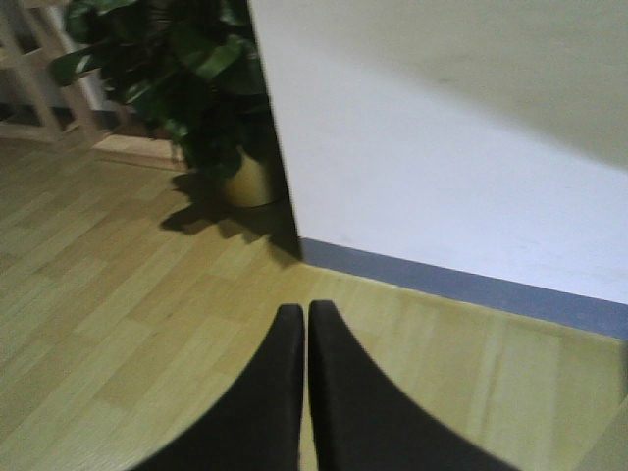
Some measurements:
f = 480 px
The depth of the spot at pixel x=275, y=19 is one hundred eight centimetres.
The distance from the spot at pixel x=275, y=19 to the spot at pixel x=582, y=47 is sixty-one centimetres.
The camera sees the spot at pixel x=467, y=248 at a depth of one hundred eighteen centimetres.
The spot at pixel x=195, y=153 lies at roughly one hundred fifty centimetres from the camera.
Looking through the camera, the spot at pixel x=321, y=65 is about one hundred nine centimetres away.
The spot at pixel x=169, y=449 appears at a camera distance of six centimetres.
